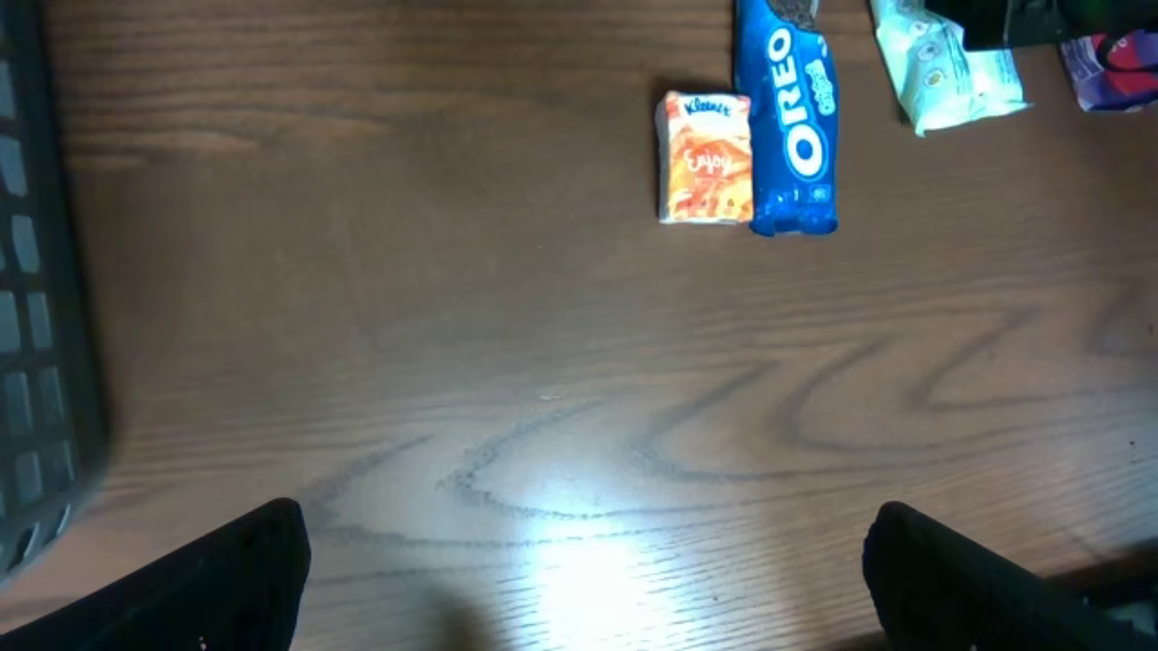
In this picture, the orange packet near (701,120) is positioned, with respect to the pale green packet near (954,84), to the left.
Horizontal centring requires the blue packet near (786,71) to move toward the left.
